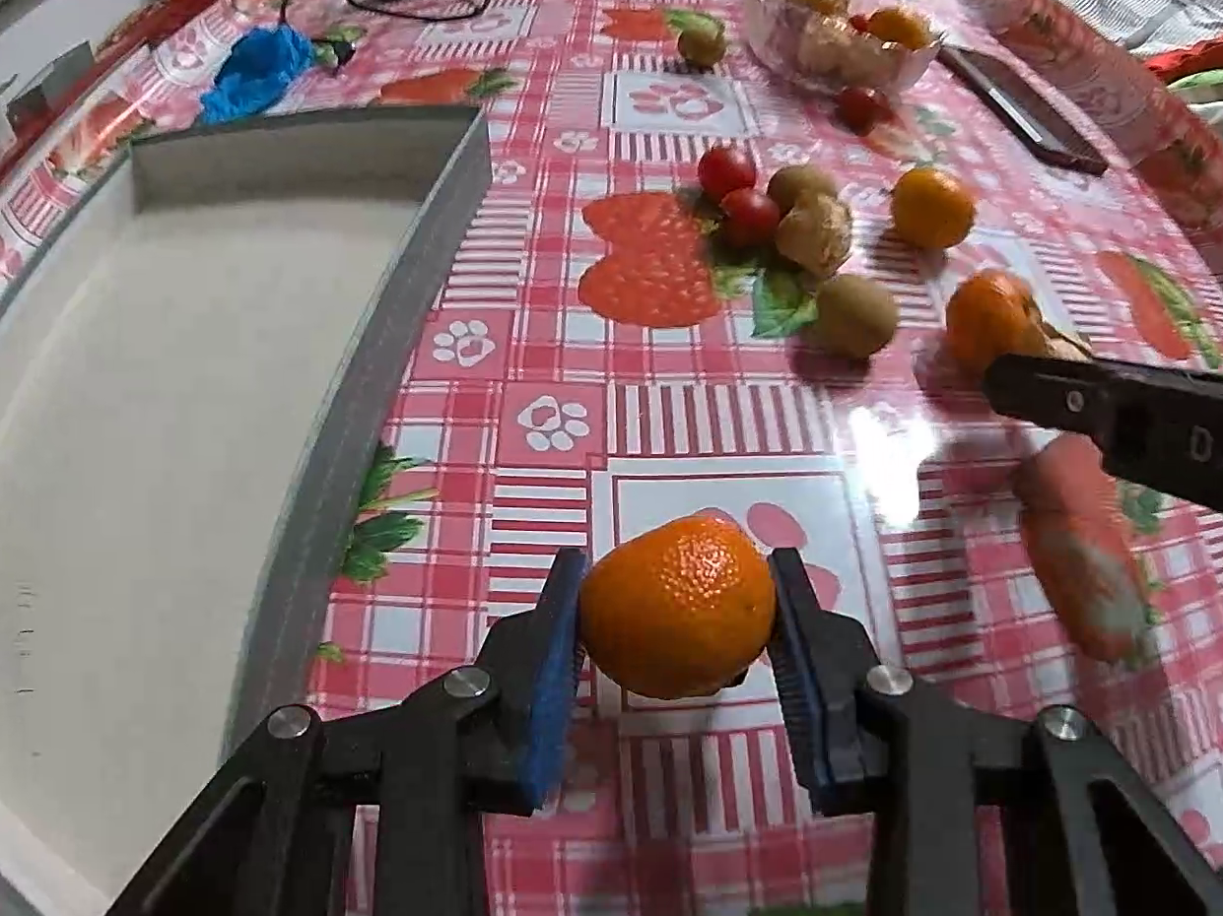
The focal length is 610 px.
the orange located at [681, 603] measured width ... 3.4 cm.
the orange located at [681, 603] distance to camera ... 9.1 cm.
